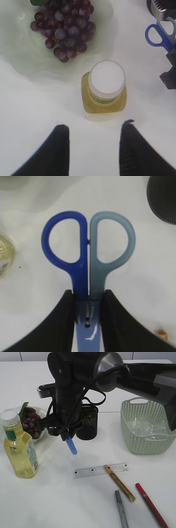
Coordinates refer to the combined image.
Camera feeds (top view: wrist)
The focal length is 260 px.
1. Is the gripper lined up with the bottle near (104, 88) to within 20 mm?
no
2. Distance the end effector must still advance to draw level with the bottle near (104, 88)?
~153 mm
